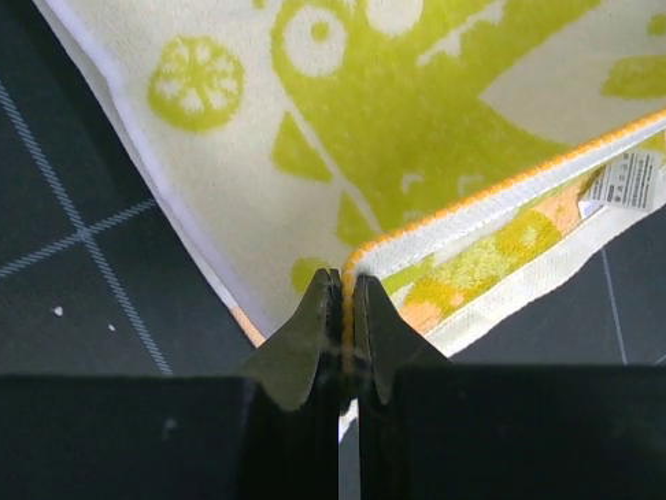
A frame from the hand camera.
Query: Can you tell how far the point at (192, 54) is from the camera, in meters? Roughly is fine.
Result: Around 0.17 m
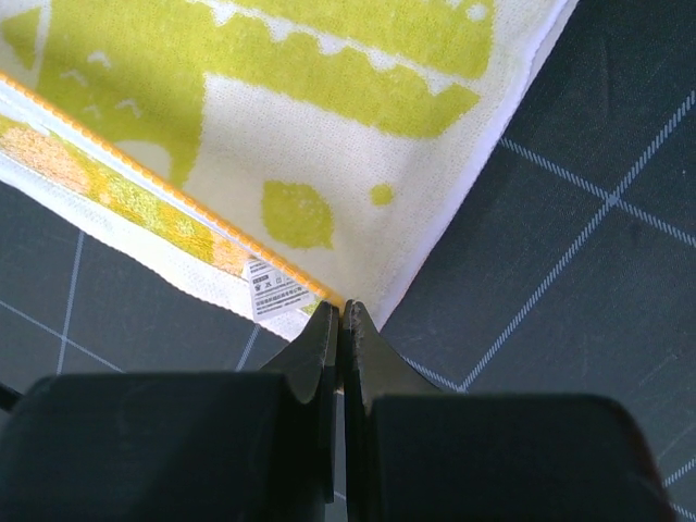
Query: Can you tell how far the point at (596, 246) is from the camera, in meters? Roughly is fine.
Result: Around 0.16 m
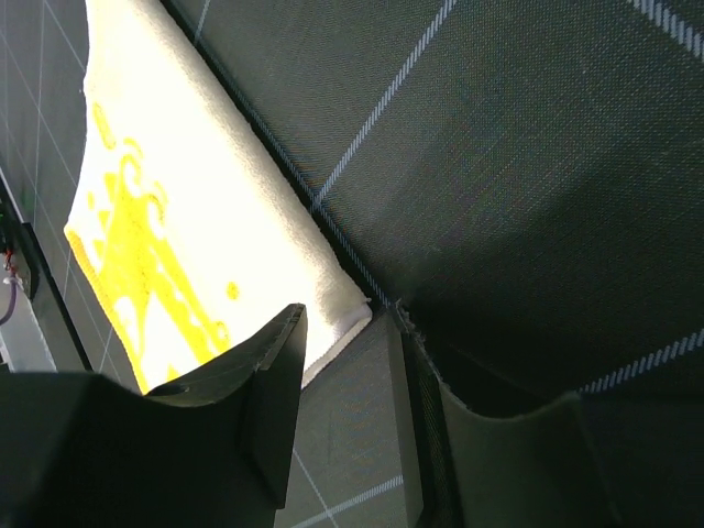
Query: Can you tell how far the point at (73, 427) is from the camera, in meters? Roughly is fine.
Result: Around 0.03 m
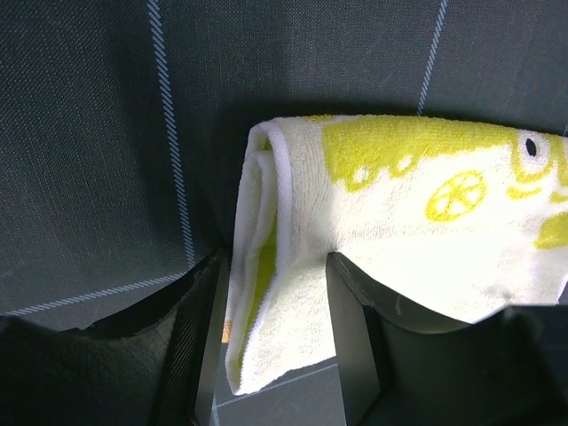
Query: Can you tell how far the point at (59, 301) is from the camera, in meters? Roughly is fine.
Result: Around 0.13 m
